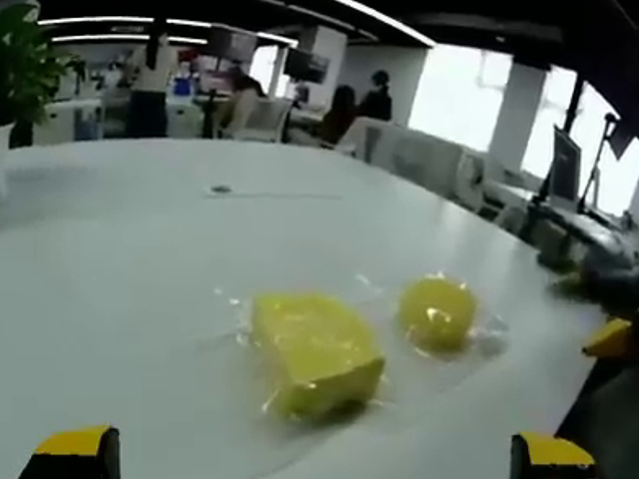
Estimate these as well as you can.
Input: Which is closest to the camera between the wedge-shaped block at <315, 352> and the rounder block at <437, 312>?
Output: Closer: the wedge-shaped block
